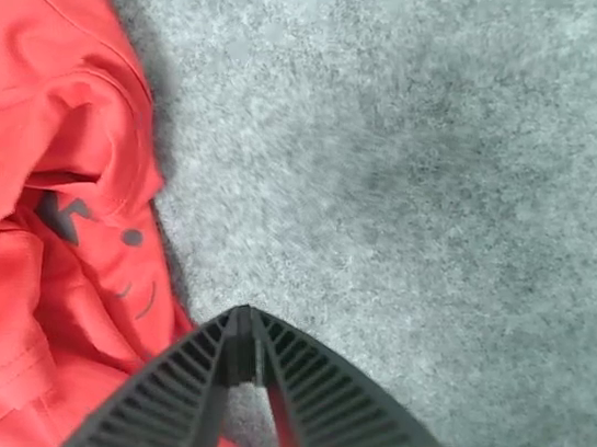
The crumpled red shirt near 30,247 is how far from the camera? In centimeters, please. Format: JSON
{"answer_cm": 20.1}
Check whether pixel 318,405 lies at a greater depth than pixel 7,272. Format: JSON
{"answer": false}
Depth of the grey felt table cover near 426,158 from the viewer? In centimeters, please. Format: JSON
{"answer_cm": 22.3}
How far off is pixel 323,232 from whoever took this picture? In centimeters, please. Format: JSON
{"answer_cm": 22.7}
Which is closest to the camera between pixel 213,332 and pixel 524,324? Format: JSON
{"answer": "pixel 213,332"}
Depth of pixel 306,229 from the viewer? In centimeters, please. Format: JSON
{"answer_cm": 22.8}
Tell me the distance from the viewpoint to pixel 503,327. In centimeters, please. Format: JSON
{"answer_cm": 21.5}
